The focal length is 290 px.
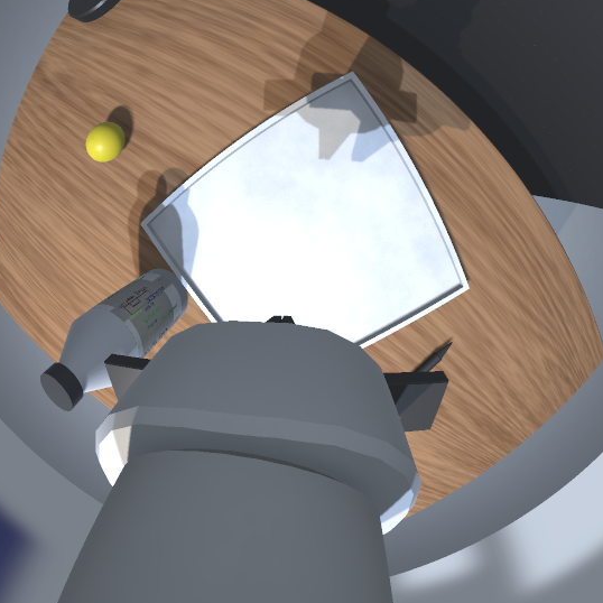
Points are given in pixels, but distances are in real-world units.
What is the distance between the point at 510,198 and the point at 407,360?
0.201 m

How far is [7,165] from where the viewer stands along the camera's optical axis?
0.215m

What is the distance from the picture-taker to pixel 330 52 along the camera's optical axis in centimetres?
17.9

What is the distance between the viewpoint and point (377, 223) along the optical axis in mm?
235

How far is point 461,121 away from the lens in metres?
0.194

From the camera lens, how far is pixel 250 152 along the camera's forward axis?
0.711ft

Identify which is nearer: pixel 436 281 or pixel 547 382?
pixel 436 281

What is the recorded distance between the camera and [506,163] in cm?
20.3

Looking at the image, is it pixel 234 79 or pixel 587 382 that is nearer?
pixel 234 79

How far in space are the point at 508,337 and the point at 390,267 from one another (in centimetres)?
18.0

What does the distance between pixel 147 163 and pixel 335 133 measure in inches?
6.93

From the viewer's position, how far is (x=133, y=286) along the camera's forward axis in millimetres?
218

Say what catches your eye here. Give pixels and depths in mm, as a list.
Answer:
- ball (105, 141): 184 mm
- tray (312, 224): 239 mm
- bottle (114, 333): 167 mm

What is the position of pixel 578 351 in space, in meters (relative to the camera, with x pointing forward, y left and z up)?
(0.279, -0.410, -0.076)

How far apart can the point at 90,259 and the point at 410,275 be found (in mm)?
345

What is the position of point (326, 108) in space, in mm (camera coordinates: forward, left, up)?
(198, -21, 159)

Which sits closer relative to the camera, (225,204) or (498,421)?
(225,204)

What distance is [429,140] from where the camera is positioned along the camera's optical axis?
20.5 cm
